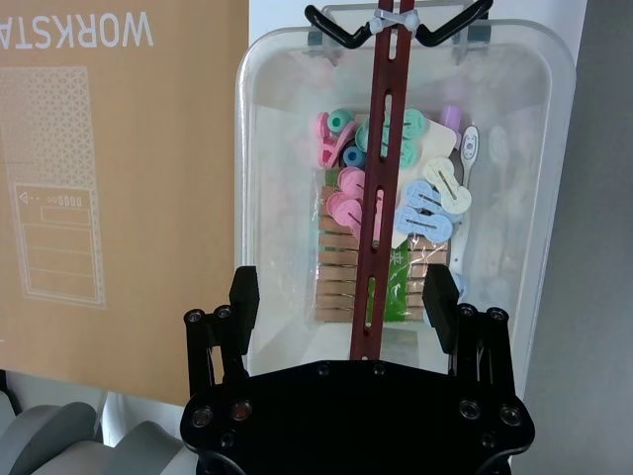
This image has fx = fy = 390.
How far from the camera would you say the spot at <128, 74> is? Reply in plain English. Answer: Estimated at 471 millimetres.
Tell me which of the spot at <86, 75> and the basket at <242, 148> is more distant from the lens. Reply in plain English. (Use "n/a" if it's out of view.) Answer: The spot at <86, 75> is the more distant one.
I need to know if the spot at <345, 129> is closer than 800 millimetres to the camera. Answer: Yes
